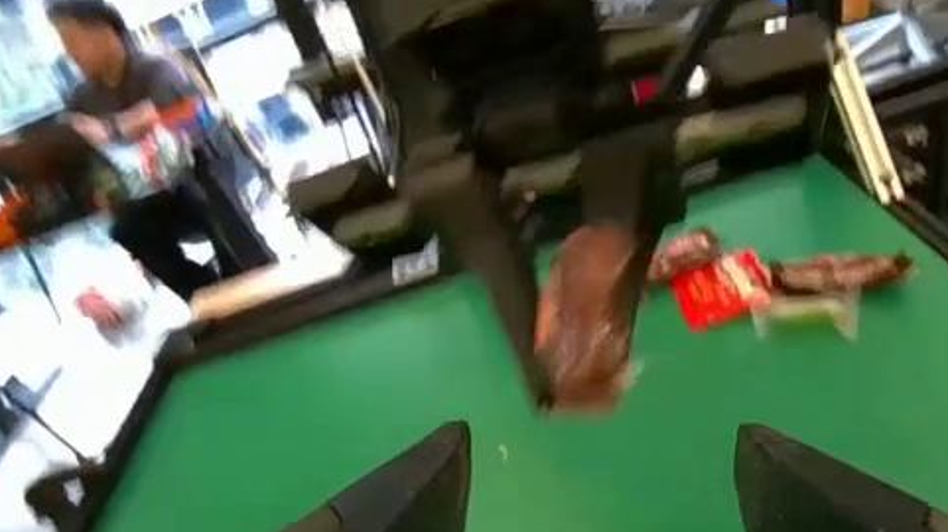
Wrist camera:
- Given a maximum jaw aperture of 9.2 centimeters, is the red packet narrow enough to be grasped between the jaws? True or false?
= True
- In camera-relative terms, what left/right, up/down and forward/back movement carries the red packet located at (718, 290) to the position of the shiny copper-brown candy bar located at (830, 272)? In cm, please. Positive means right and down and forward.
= 6.9, -0.9, -4.2
